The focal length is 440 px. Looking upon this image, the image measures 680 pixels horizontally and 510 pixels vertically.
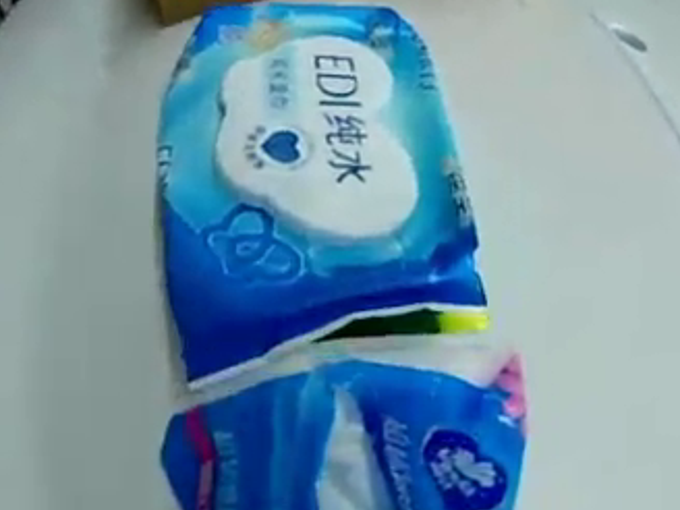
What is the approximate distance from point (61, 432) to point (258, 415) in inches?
4.61

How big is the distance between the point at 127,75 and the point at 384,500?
10.71 inches

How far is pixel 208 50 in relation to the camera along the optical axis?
0.603 feet

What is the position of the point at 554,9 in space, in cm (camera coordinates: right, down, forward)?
(18.1, -23.8, 31.9)

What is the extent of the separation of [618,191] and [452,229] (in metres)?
0.14

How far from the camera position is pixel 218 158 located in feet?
0.50

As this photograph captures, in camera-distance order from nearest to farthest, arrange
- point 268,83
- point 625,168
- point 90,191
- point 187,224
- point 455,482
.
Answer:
point 455,482, point 187,224, point 268,83, point 90,191, point 625,168

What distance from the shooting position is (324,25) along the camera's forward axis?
0.644 ft

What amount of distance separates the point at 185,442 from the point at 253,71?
147 mm

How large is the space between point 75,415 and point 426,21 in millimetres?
307

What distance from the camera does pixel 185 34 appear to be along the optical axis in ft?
0.84

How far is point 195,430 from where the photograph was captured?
8.9 centimetres

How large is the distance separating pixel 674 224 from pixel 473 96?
0.14 meters

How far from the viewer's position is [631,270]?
190 mm

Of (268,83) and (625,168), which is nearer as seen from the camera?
(268,83)

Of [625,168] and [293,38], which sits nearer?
[293,38]

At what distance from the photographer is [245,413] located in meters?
0.08

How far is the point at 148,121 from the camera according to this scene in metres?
0.21

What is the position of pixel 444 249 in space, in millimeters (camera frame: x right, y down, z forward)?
(35, -2, 144)

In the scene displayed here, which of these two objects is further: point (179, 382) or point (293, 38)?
point (293, 38)

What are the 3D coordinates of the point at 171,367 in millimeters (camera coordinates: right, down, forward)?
(-65, 40, 155)

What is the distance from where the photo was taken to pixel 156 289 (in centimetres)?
16.9

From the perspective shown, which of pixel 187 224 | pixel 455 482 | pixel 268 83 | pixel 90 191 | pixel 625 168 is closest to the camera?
pixel 455 482
